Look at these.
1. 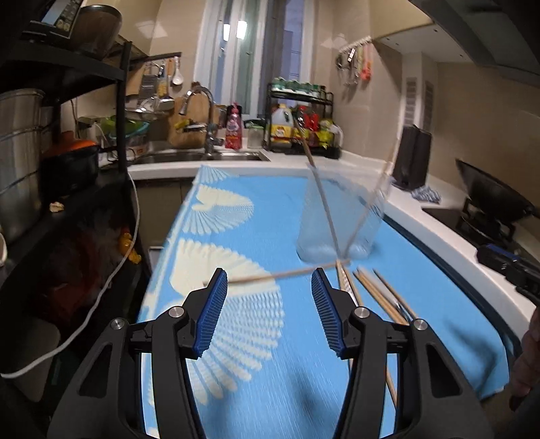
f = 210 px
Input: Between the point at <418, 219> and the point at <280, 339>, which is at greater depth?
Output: The point at <418, 219>.
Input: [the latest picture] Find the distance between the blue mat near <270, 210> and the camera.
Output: 50.4 cm.
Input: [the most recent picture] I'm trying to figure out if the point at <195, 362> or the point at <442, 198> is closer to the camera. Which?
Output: The point at <195, 362>.
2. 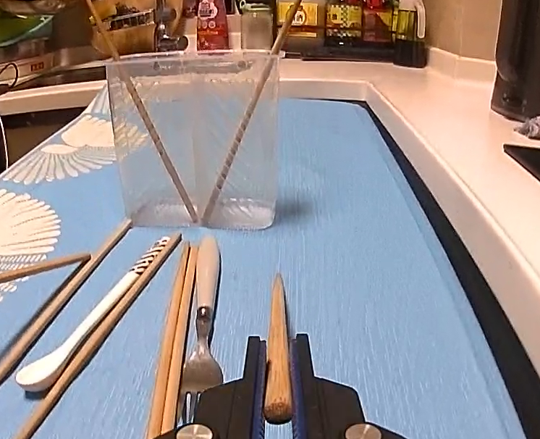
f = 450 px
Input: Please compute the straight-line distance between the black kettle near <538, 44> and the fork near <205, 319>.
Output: 59.6 cm.
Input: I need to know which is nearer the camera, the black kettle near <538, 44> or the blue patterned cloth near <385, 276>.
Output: The blue patterned cloth.
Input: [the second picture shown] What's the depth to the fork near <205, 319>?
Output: 27.7 cm.
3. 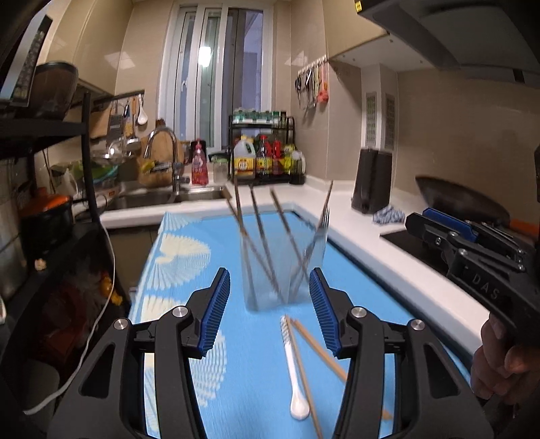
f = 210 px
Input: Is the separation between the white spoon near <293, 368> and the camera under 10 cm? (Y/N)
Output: N.
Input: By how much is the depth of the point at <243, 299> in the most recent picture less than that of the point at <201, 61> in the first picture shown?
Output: 61.8 cm.
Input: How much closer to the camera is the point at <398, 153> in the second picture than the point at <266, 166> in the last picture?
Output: 63.6 cm.
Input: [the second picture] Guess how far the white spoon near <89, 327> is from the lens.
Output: 26.9 cm.
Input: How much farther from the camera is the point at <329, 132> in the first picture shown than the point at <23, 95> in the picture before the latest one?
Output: 22.9 cm.
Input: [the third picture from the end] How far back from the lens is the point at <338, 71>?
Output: 101.0 cm.
